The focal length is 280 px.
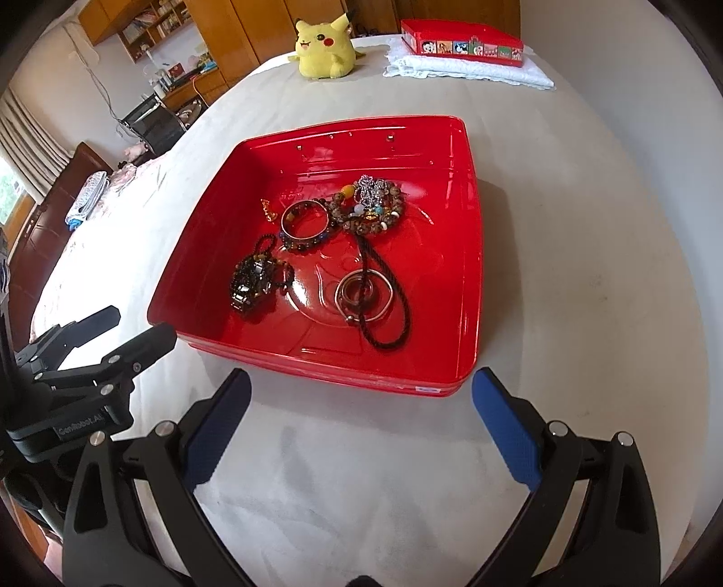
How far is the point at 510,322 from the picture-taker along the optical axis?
18.8cm

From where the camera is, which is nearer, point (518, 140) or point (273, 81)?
point (518, 140)

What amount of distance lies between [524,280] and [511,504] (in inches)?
6.87

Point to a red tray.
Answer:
(465, 225)

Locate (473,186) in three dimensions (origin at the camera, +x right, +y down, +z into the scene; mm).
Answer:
(76, -75, 170)

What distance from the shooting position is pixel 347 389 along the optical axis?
0.19 meters

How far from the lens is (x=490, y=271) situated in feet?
0.68

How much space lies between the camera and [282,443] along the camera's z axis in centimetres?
18.2

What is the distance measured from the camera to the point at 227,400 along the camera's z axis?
0.283ft

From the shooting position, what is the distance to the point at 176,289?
8.36 inches

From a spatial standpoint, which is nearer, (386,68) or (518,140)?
(518,140)

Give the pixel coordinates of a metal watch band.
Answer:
[253, 284]

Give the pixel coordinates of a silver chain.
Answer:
(371, 203)

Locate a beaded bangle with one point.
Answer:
(305, 223)

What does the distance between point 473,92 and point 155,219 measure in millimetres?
579

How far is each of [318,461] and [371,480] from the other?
1.61 inches

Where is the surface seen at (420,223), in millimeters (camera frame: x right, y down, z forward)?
(52, -65, 242)

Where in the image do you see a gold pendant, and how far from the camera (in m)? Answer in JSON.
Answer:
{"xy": [267, 211], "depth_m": 0.289}

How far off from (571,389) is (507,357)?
0.06 m

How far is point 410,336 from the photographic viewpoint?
20.1 cm

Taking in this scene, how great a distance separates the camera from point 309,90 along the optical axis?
0.45m

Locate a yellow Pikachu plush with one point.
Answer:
(323,45)

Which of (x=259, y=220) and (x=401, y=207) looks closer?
(x=401, y=207)
